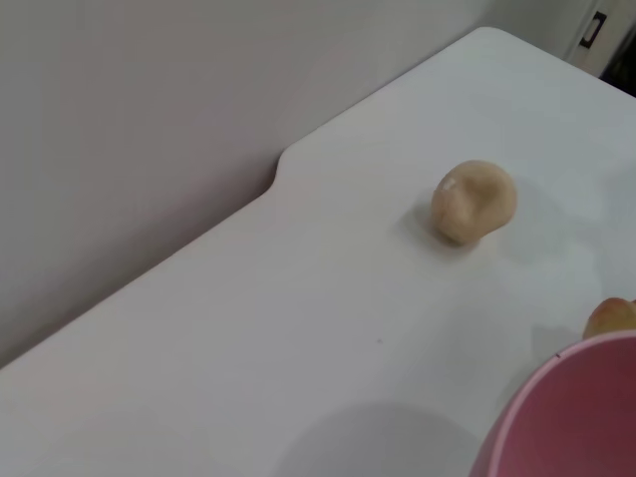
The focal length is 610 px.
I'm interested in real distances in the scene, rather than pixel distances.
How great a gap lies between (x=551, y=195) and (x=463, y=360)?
0.202 meters

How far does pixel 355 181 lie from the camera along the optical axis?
485mm

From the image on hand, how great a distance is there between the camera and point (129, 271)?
411 mm

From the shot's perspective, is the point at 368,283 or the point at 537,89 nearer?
the point at 368,283

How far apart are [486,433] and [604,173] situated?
1.011 feet

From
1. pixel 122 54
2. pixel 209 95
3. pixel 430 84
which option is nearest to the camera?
pixel 122 54

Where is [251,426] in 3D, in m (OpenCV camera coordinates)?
(-0.036, 0.101, 0.327)

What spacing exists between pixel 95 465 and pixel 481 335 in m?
0.241

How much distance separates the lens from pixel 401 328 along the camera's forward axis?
0.391 m

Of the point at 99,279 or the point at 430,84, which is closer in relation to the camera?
the point at 99,279

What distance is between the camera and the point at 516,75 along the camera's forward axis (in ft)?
2.146

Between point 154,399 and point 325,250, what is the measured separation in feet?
0.514

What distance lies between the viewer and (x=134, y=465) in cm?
30.3

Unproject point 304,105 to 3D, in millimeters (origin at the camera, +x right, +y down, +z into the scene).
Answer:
(-11, -105, 485)

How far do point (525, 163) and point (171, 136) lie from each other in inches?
12.62

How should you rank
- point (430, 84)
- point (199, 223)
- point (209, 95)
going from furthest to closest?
1. point (430, 84)
2. point (199, 223)
3. point (209, 95)

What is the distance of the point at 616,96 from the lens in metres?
0.661

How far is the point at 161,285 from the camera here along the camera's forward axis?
1.250ft

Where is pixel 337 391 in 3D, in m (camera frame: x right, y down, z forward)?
(0.011, 0.088, 0.351)

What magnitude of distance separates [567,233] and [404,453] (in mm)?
245

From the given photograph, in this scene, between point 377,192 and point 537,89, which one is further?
point 537,89

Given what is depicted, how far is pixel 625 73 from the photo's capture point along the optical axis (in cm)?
230.4

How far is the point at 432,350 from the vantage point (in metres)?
0.384
